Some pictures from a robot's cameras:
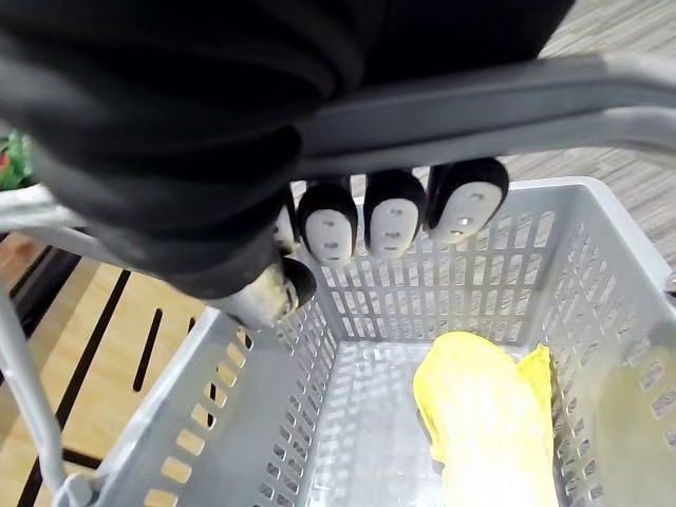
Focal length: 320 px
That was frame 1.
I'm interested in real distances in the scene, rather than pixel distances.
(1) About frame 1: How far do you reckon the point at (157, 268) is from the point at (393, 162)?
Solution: roughly 0.055 meters
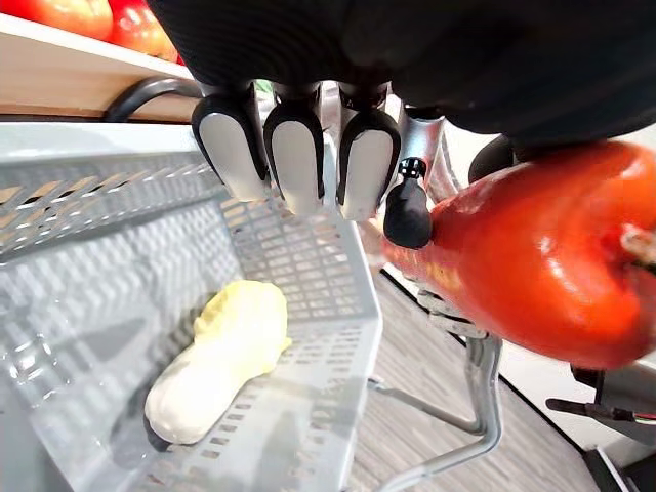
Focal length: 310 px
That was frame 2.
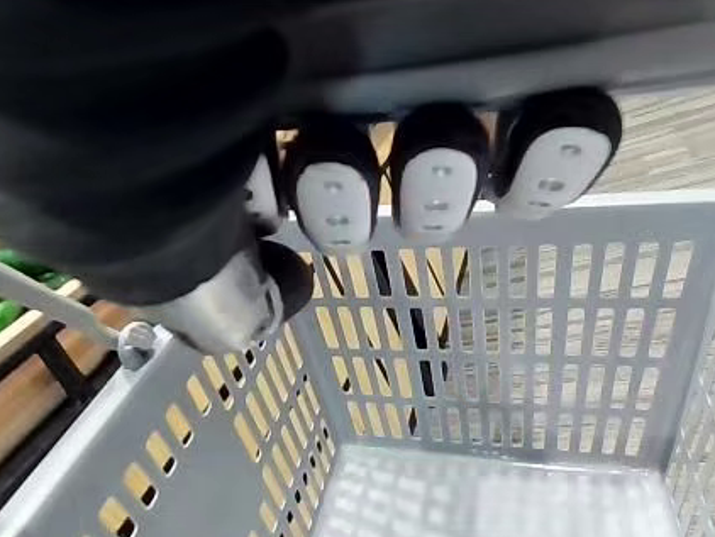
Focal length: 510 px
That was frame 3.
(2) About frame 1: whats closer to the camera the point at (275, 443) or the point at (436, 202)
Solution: That would be the point at (436, 202).
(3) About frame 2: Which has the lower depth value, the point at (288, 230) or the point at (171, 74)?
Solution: I'd say the point at (171, 74).
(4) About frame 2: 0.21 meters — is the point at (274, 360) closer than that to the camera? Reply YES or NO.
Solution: NO
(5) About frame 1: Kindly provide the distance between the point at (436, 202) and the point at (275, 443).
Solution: I'd say 0.263 meters.
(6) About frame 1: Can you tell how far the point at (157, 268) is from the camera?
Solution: The camera is 0.065 meters from the point at (157, 268).
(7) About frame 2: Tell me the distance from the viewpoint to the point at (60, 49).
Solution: That's 0.154 meters.
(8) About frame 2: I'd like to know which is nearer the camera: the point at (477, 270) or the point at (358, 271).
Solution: The closer one is the point at (477, 270).
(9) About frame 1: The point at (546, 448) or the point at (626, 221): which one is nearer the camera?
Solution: The point at (626, 221) is closer to the camera.
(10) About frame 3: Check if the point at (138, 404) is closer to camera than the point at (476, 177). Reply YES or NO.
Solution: NO
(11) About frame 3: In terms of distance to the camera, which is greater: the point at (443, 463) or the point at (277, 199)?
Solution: The point at (443, 463).
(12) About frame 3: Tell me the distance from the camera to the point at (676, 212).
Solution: Maybe 0.239 meters.
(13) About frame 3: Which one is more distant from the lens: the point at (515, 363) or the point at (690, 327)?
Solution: the point at (515, 363)
